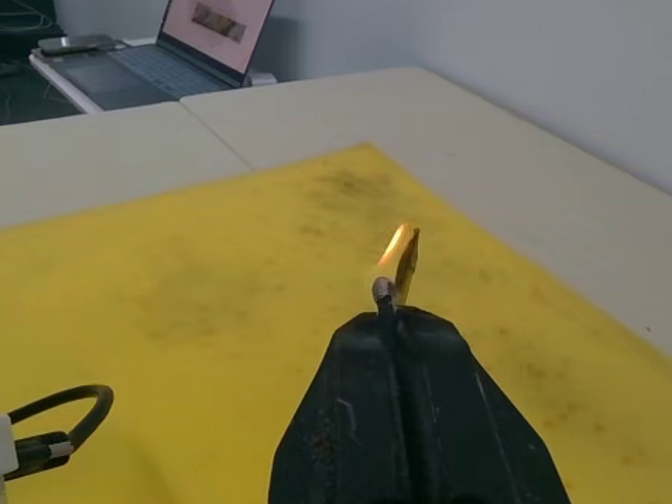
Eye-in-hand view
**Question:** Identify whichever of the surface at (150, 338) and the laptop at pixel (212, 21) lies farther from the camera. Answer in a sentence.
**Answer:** Of the surface at (150, 338) and the laptop at pixel (212, 21), the one farther from the camera is the laptop at pixel (212, 21).

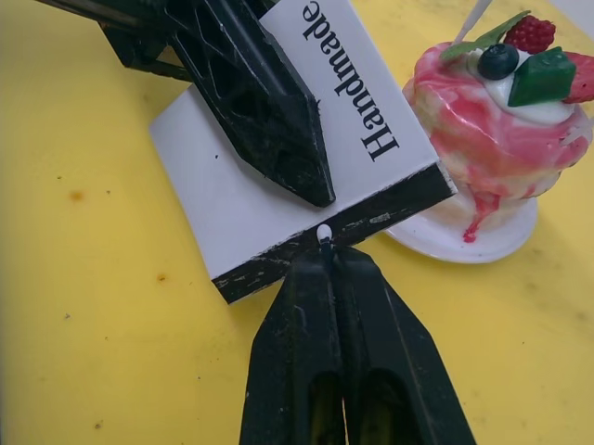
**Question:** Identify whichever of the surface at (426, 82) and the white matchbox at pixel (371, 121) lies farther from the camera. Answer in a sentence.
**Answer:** Of the surface at (426, 82) and the white matchbox at pixel (371, 121), the one farther from the camera is the surface at (426, 82).

